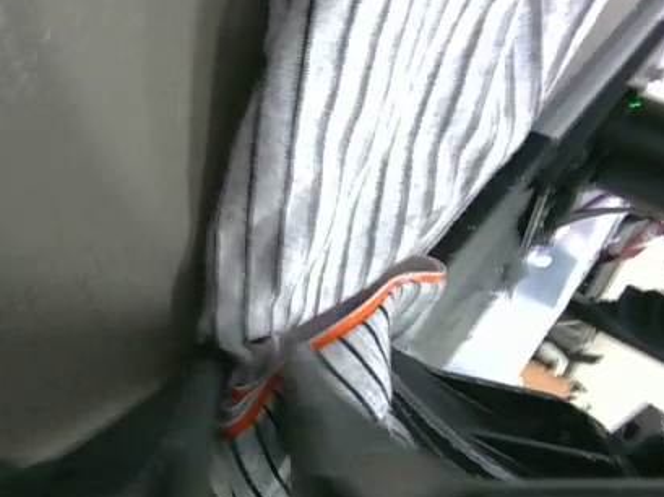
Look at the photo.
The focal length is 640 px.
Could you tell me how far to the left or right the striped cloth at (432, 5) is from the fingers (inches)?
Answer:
Right: 1.2 in.
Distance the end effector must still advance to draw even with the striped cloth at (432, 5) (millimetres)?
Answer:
23 mm.
